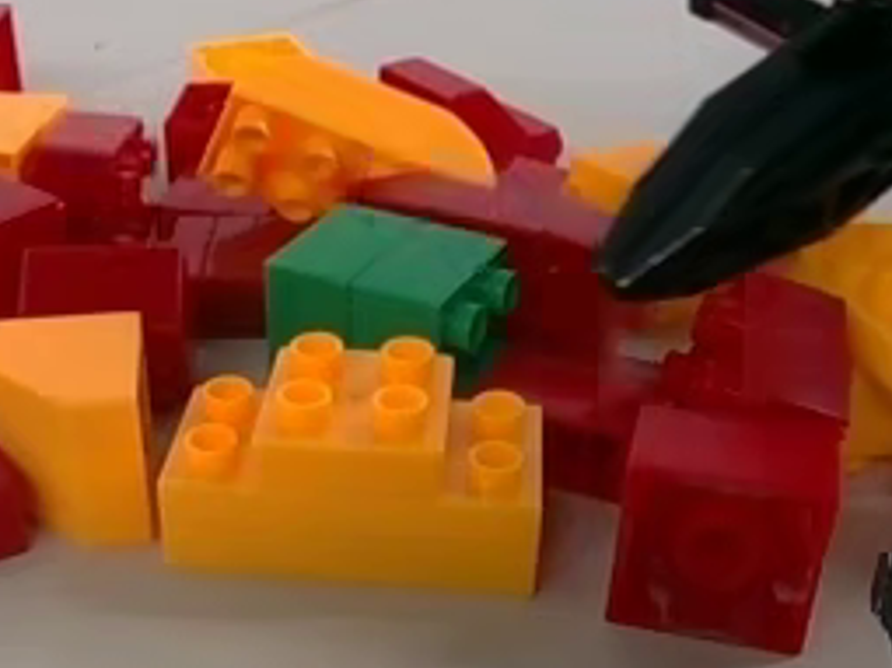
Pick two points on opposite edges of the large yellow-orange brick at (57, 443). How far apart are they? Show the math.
Physical size ≈ 3.6 cm
Endpoints: (50, 320), (63, 533)
Size in the image = √((63 - 50)² + (533 - 320)²) = 213 px
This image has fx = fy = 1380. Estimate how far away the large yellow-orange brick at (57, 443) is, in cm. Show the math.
Distance from the camera = focal length · physical size / size in the image = 1380 · 3.6 / 213 = 23.3 cm
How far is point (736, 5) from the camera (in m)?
0.285
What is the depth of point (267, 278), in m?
0.256
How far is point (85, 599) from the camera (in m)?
0.228
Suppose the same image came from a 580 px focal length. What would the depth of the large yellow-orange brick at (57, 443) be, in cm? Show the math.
Distance from the camera = focal length · physical size / size in the image = 580 · 3.6 / 213 = 9.8 cm
